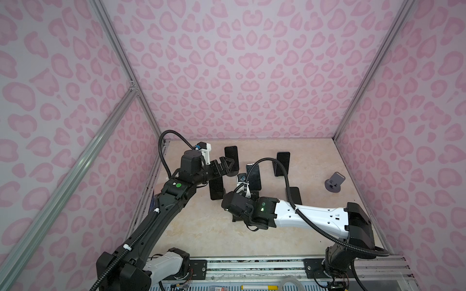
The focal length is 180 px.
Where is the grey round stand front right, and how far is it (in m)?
(333, 184), 0.957 m
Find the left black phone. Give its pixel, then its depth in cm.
(216, 186), 90.9 cm
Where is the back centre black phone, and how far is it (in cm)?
(231, 151), 97.2 cm
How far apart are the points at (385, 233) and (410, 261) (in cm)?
14.1
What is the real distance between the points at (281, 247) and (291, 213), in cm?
41.2
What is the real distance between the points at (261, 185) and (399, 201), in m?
0.617
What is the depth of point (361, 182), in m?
1.040
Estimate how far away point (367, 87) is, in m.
0.956
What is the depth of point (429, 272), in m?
0.674
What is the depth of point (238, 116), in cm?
112.4
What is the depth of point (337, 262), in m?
0.599
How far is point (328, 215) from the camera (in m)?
0.456
